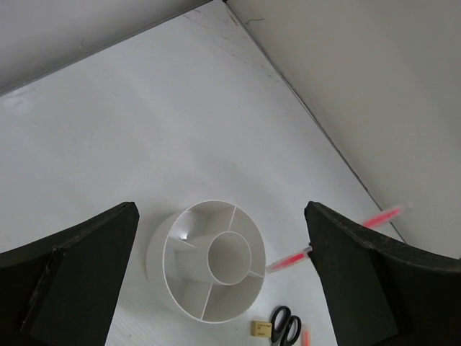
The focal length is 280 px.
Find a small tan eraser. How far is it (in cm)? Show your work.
Position in the image: (261, 329)
Opposite edges: (251, 328), (271, 330)
Apparent span = √((271 − 251)² + (330 − 328)²) = 20 px
Physical span ≈ 3.4 cm
Depth = focal length × physical span ÷ apparent span = 280 × 3.4 ÷ 20 = 47.6 cm
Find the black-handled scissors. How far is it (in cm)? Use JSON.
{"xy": [281, 331], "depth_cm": 47.6}
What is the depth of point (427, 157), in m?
0.62
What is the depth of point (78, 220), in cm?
36.1
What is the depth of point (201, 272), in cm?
32.9
